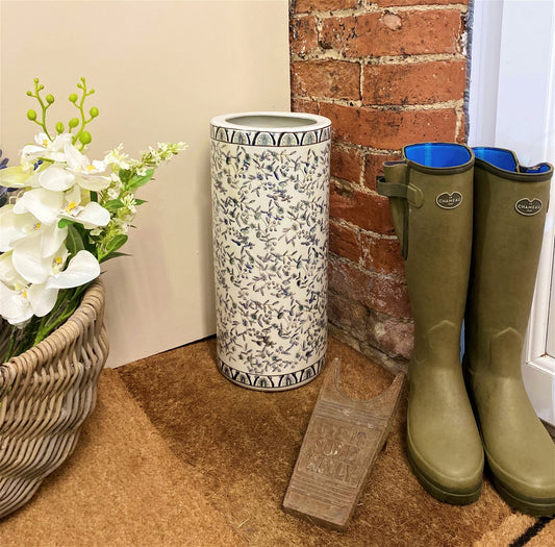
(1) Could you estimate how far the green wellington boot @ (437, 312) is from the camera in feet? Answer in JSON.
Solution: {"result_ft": 4.1}
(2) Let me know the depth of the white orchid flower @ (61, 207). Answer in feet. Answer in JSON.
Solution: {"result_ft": 3.7}
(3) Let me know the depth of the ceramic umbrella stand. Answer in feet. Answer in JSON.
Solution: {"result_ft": 4.5}
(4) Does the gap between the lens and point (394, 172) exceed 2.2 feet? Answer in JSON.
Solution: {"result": true}
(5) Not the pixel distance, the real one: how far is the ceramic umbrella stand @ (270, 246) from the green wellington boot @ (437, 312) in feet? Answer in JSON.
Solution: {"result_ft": 0.9}
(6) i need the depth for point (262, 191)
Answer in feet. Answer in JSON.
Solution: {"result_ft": 4.4}
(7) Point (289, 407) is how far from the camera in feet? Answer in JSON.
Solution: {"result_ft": 4.6}
